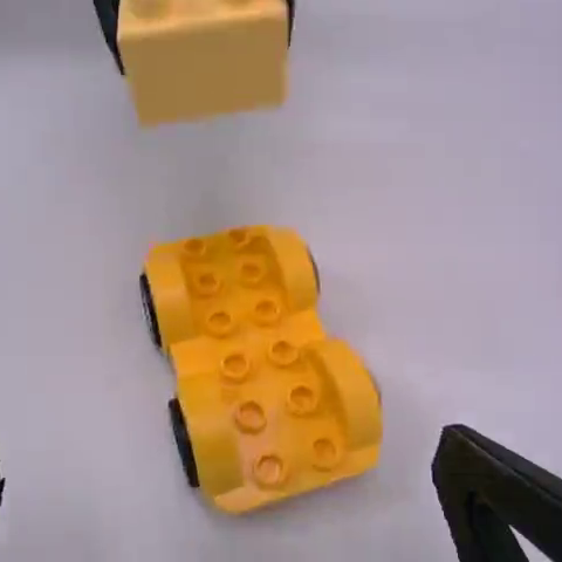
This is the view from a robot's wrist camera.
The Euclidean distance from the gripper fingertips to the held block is 7.7 centimetres.
